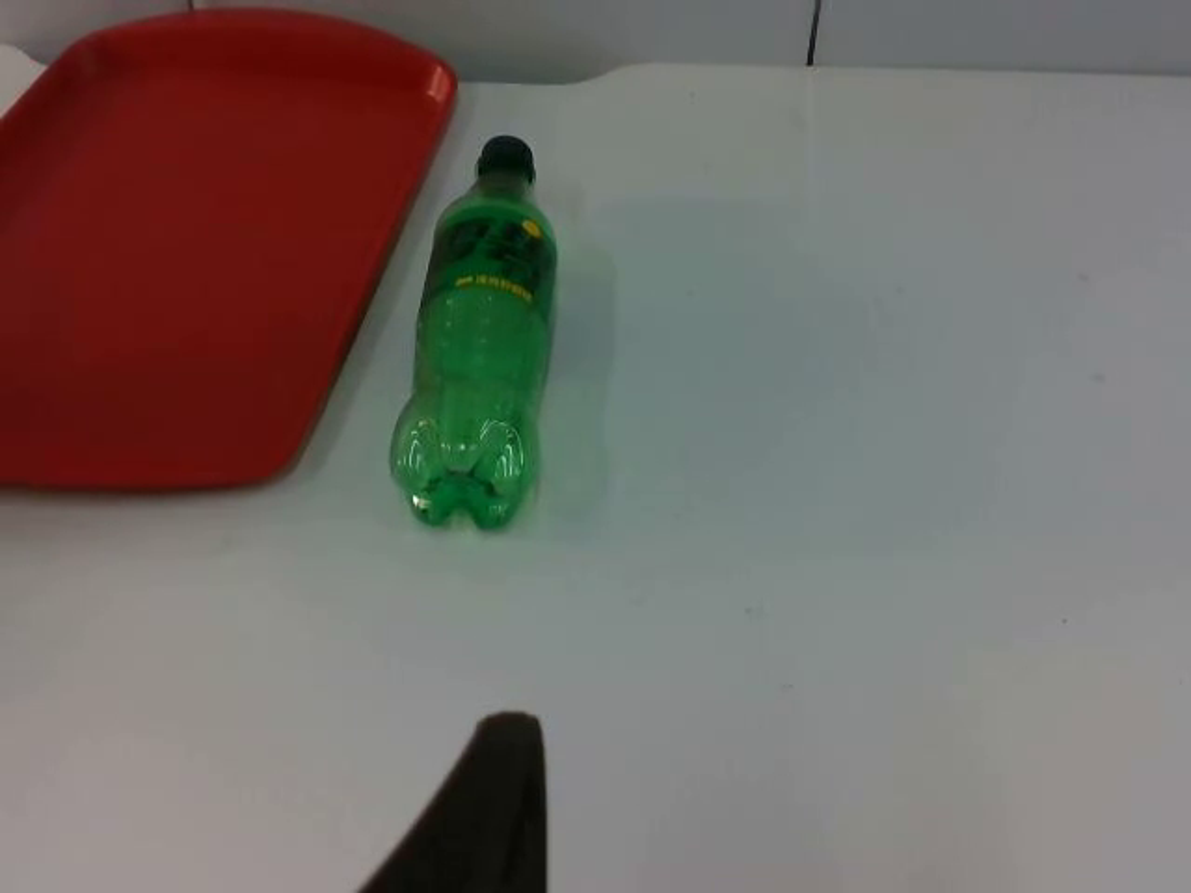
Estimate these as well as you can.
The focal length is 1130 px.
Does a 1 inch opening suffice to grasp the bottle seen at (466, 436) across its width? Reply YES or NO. NO
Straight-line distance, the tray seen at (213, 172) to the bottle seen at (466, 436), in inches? 11.7
